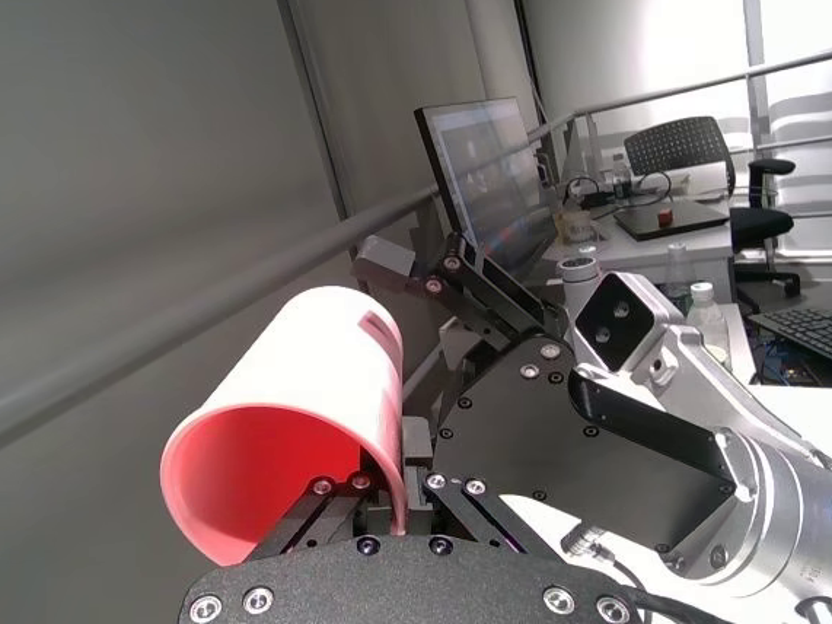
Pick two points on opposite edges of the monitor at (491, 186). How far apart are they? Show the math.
Actual span ~ 35.6 cm
Edge pixels: (464, 104), (520, 275)
Span in pixels = sqrt((520 - 464)**2 + (275 - 104)**2) = 180 px
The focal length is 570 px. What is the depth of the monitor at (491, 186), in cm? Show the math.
Depth = focal length * actual span / span in pixels = 570 * 35.6 / 180 = 112.7 cm
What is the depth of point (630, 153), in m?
2.75
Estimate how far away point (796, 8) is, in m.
2.57
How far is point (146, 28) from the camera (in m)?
0.91
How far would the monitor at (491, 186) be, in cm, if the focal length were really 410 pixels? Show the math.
Depth = focal length * actual span / span in pixels = 410 * 35.6 / 180 = 81.1 cm
